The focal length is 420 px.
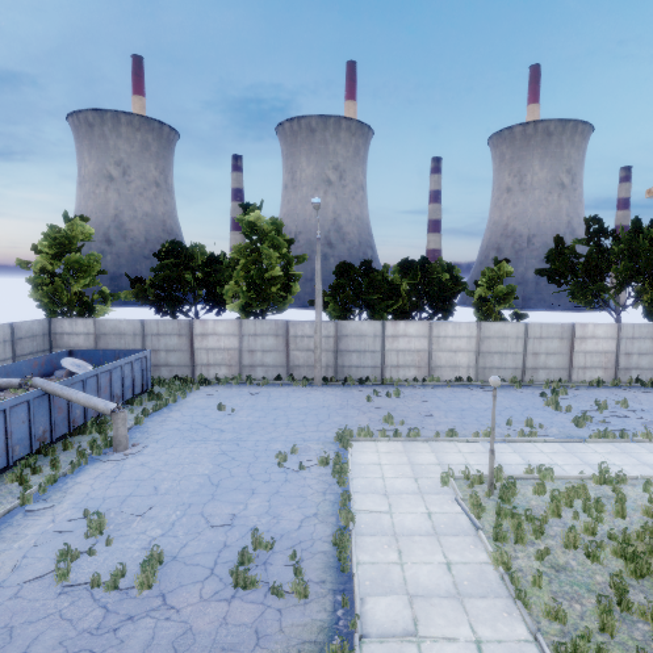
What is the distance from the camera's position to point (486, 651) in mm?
6939

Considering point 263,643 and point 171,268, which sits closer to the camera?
point 263,643

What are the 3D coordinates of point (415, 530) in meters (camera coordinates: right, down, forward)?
(2.22, 5.03, 10.35)

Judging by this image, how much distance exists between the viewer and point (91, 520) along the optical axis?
10447 mm

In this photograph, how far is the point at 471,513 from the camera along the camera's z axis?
10780 mm

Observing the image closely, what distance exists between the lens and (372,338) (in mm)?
25603

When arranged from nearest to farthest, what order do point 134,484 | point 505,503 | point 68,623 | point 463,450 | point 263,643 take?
point 263,643 < point 68,623 < point 505,503 < point 134,484 < point 463,450

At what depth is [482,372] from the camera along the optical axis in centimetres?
2554

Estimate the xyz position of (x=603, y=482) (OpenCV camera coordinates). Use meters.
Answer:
(8.46, 4.77, 12.45)

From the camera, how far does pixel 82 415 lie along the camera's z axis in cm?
1755

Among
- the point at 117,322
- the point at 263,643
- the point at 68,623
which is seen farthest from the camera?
the point at 117,322

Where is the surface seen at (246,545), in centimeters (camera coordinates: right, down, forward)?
(-167, 464, 906)

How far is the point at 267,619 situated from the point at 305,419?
435 inches

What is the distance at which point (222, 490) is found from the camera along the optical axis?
12.5 metres

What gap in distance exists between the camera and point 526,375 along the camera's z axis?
25.5 metres

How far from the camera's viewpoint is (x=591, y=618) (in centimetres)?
753

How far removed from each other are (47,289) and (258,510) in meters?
23.1

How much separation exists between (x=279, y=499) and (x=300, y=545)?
2198 mm

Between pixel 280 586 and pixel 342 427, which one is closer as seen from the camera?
pixel 280 586

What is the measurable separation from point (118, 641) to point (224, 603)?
1744 mm

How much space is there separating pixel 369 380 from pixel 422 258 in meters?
9.87

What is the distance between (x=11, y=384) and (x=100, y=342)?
448 inches

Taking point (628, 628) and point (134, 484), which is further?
point (134, 484)
